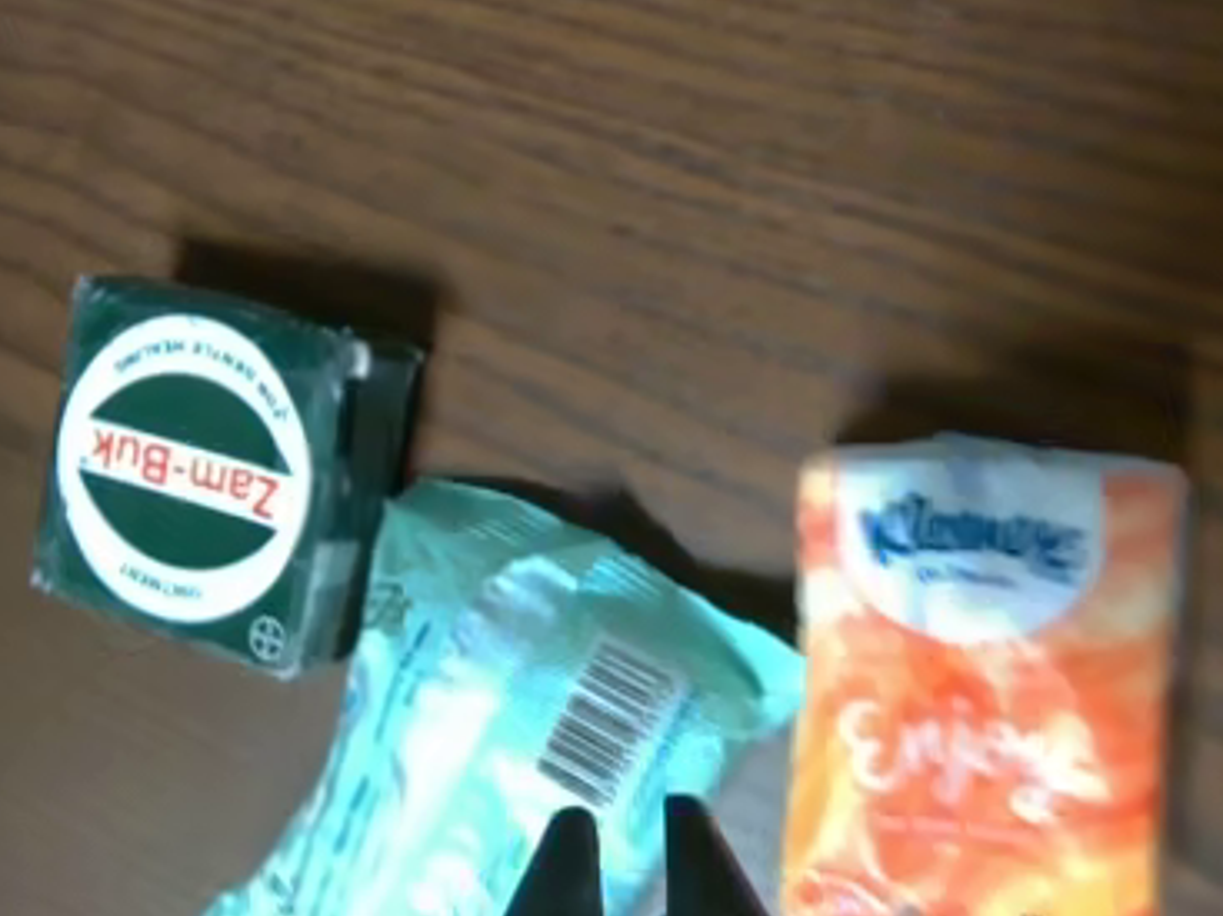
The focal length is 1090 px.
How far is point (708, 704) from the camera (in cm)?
17.1
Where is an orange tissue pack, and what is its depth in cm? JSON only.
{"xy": [988, 707], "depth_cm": 14.9}
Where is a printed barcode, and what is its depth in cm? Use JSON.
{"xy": [621, 714], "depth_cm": 17.0}
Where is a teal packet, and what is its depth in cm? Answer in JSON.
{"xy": [424, 861], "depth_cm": 17.5}
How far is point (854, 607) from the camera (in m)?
0.152
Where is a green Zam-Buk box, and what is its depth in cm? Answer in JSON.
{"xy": [201, 477], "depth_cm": 19.4}
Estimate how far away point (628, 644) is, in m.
0.175
